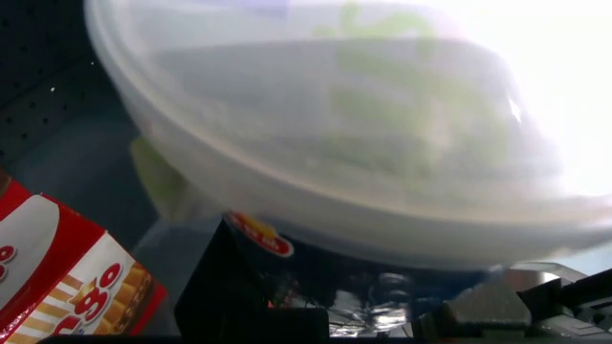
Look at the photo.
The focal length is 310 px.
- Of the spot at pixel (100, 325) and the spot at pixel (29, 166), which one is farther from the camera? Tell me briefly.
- The spot at pixel (29, 166) lies farther out.
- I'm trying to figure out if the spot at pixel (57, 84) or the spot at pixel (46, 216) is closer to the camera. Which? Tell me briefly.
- The spot at pixel (46, 216), by the look of it.
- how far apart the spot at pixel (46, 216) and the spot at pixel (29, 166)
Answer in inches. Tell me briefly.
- approx 8.5 inches
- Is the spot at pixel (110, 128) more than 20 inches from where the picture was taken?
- no
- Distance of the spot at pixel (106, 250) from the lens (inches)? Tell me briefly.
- It's roughly 6.7 inches from the lens.
